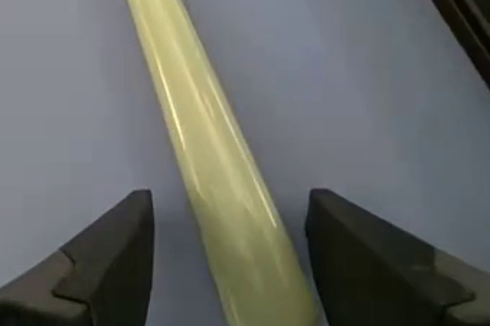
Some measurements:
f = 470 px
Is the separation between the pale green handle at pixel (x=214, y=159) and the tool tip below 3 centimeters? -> Yes
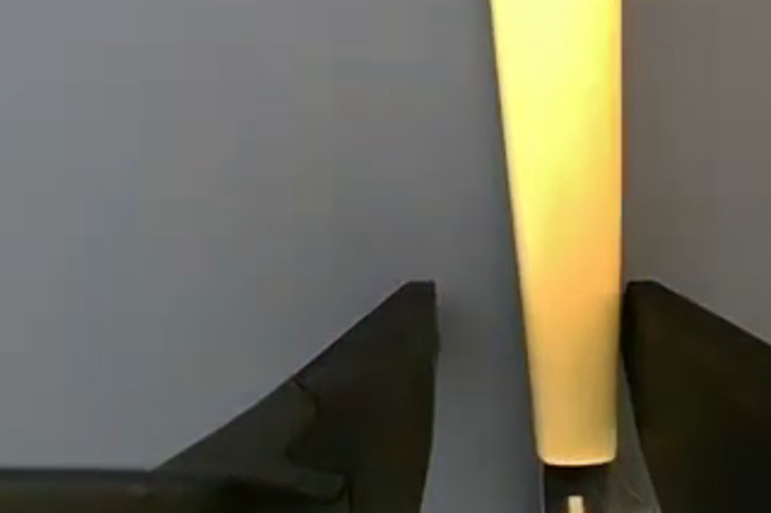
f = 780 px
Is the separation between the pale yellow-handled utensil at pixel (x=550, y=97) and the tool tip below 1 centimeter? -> No
